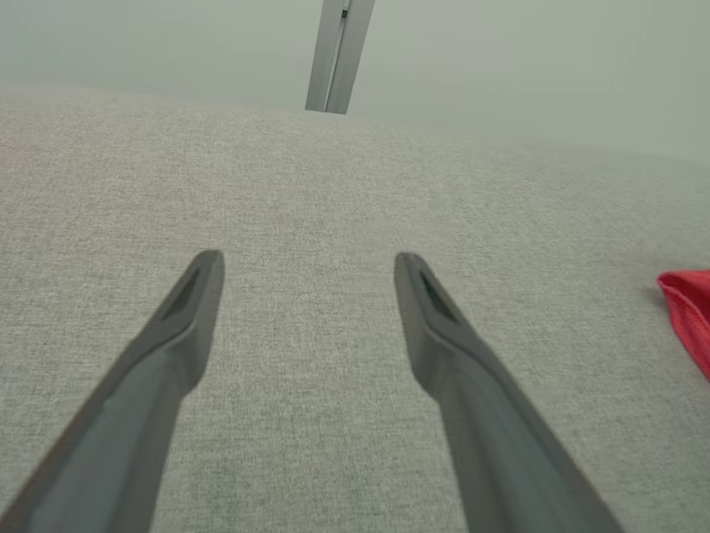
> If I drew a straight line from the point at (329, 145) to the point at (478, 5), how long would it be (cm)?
approximately 49.9 centimeters
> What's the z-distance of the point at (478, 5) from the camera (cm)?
approximately 67.0 centimeters
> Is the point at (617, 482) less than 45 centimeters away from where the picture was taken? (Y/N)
Y
